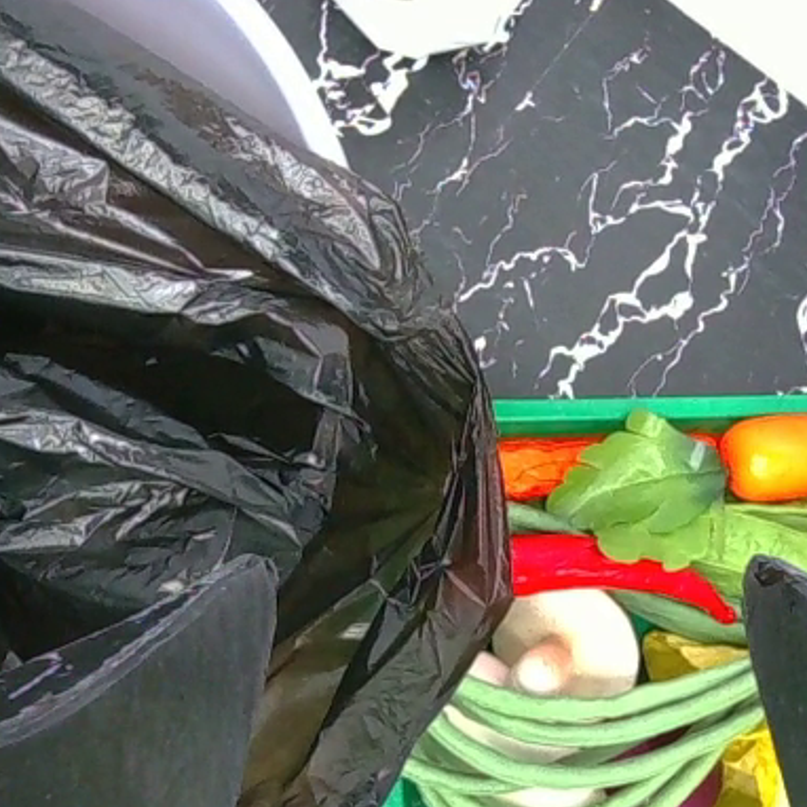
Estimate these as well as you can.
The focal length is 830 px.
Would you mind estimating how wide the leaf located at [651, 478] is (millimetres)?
66 mm.
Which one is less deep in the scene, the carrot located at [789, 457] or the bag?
The bag.
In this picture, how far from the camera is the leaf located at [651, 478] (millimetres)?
431 mm.
